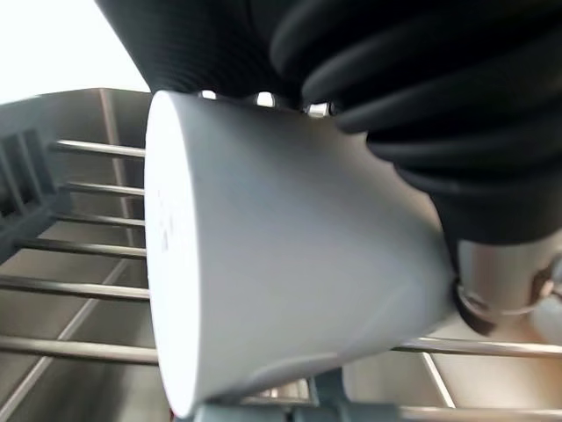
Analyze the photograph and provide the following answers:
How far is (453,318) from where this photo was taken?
0.292 feet

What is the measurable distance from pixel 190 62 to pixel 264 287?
5.8 cm

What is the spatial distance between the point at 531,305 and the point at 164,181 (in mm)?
106

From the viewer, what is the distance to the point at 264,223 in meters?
0.063

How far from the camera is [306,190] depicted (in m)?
0.067

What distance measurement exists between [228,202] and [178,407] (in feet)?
0.192

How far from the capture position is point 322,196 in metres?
0.068

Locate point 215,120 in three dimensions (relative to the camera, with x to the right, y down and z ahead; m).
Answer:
(-0.017, -0.026, 0.067)

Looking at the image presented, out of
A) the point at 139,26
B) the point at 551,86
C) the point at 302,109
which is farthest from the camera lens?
the point at 302,109

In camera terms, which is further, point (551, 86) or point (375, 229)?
point (375, 229)

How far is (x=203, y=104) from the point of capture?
70mm

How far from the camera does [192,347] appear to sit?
63mm

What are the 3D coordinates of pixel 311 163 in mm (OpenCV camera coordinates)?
(6, -16, 70)

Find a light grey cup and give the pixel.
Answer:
(290, 272)

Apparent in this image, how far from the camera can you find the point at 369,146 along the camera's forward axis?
60 mm

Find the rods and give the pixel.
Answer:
(97, 286)

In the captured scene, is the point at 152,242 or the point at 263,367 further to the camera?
the point at 152,242

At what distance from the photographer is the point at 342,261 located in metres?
0.069
